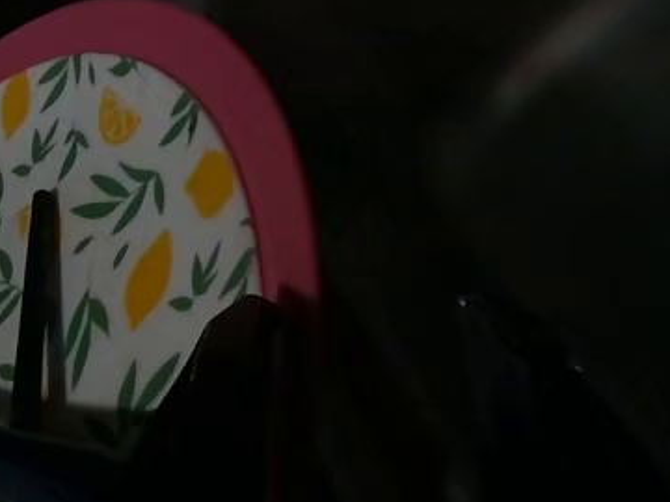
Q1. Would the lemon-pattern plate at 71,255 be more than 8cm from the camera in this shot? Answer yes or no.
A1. Yes

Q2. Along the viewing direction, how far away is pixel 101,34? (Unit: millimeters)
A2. Approximately 166mm

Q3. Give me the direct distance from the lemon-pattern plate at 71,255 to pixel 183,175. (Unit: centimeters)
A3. Approximately 3.3cm

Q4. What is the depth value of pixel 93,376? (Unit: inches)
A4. Approximately 5.5in

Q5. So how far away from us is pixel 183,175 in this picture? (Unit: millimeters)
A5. Approximately 140mm

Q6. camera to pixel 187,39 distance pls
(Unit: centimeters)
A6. Approximately 14.7cm

